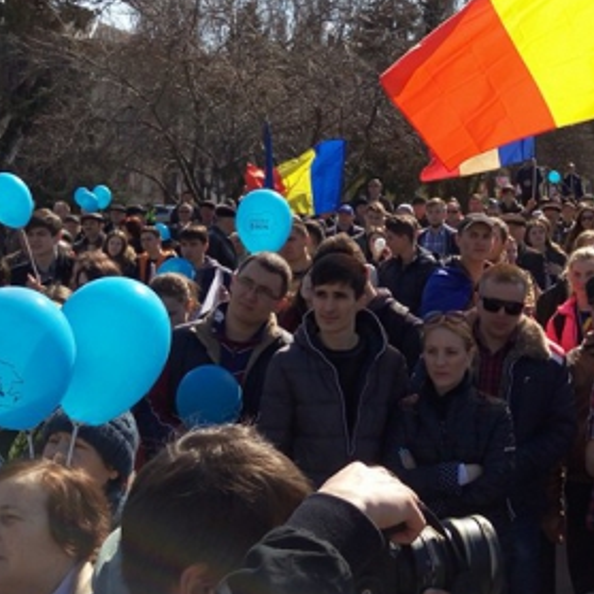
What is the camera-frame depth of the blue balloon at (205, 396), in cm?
437.5
